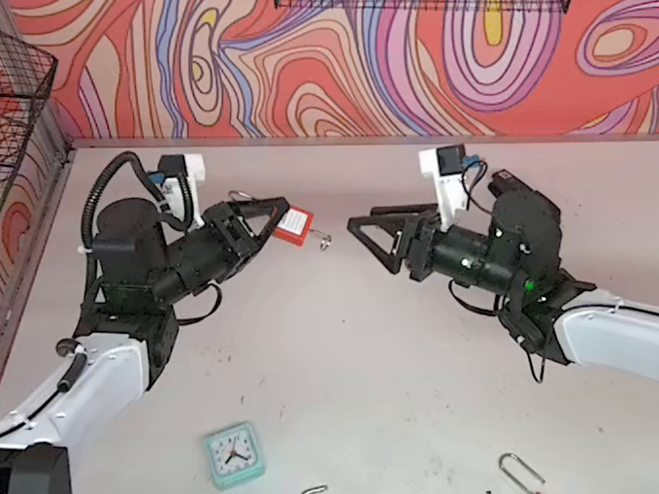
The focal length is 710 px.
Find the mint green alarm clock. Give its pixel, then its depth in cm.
(236, 460), 85.6 cm
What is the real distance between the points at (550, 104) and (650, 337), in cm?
72.2
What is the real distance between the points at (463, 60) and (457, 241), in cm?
49.0
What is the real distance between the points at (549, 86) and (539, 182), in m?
0.167
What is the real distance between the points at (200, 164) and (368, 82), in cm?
47.9
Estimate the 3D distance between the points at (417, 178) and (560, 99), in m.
0.562
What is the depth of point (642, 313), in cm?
61.5
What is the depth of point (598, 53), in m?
1.168
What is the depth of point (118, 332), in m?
0.634
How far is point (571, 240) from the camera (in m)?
1.114
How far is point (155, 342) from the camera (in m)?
0.658
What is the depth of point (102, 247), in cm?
63.9
